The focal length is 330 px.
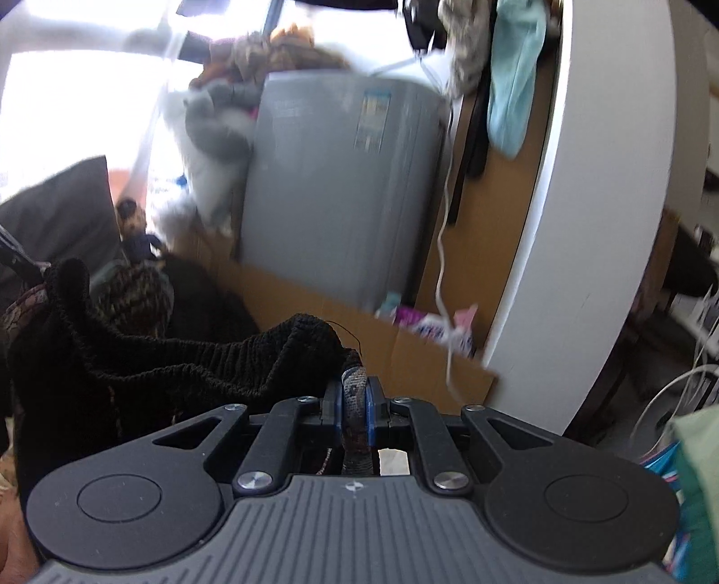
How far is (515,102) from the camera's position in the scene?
2.051 feet

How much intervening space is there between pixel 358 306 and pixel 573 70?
28.80 inches

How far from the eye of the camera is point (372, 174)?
736 millimetres

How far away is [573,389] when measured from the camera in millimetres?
567

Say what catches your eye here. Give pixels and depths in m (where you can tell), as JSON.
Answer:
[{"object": "white cable", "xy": [441, 252]}, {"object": "grey appliance", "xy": [342, 180], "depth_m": 0.766}, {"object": "white pillar", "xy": [598, 180], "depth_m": 0.442}, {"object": "cardboard panel", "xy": [360, 333], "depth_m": 0.791}]

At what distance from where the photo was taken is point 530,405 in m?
0.62

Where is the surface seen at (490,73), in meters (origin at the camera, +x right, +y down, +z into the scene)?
(0.350, -0.611, 0.680)

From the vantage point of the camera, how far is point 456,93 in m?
0.77

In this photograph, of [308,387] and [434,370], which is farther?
[434,370]

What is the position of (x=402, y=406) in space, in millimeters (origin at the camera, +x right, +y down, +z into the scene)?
(13, 29, 92)

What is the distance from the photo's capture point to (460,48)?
646mm

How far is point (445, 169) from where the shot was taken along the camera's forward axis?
0.90 m

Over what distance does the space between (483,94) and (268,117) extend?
59.3 cm

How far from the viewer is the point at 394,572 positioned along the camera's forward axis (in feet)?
0.12

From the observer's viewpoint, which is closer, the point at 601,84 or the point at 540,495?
the point at 540,495

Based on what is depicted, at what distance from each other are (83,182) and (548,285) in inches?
46.00

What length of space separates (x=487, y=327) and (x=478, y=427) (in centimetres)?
94.7

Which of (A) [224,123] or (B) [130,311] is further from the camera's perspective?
(A) [224,123]
